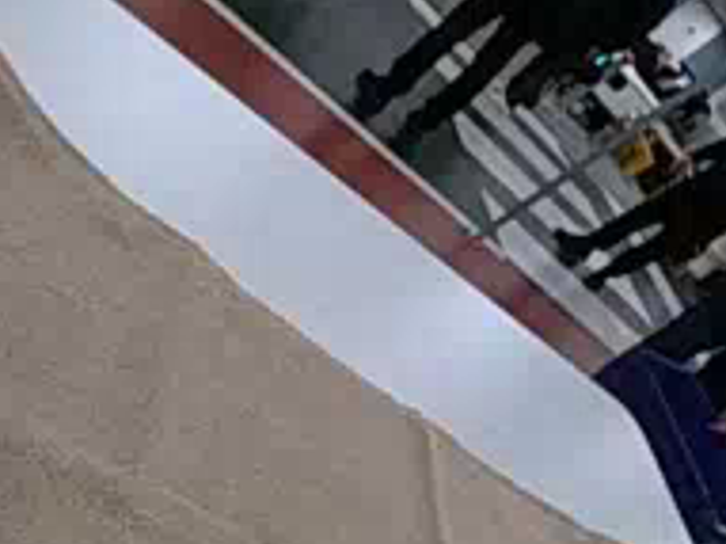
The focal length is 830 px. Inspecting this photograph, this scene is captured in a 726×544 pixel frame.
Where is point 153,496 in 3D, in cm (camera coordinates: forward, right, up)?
(31.8, -8.3, -8.8)

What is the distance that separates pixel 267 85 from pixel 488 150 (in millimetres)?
2362

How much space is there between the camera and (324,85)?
349.9 cm

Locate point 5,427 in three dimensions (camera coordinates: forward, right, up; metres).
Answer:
(0.281, -0.127, -0.055)

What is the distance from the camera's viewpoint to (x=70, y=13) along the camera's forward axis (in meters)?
0.487

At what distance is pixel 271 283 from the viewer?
1.603ft

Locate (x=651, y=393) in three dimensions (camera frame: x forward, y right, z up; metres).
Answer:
(2.280, 0.764, -0.325)

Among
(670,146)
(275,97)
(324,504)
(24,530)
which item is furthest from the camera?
(670,146)

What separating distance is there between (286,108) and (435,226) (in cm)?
86.5

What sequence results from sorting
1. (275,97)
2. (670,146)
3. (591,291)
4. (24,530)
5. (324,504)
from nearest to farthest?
1. (24,530)
2. (324,504)
3. (275,97)
4. (591,291)
5. (670,146)

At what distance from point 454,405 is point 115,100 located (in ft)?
1.014

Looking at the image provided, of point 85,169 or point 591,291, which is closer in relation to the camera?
point 85,169

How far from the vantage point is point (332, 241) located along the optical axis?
23.32 inches

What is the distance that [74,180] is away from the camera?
0.394 m

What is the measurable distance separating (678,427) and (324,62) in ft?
7.092

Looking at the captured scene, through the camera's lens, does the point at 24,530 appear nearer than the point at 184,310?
Yes

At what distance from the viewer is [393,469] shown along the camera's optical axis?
1.556ft

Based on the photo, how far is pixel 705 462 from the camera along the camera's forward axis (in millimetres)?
2332

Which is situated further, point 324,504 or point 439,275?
point 439,275

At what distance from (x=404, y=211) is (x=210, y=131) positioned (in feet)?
9.220

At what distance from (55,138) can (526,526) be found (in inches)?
15.42

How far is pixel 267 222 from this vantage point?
0.528 meters

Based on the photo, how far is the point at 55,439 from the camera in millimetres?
295
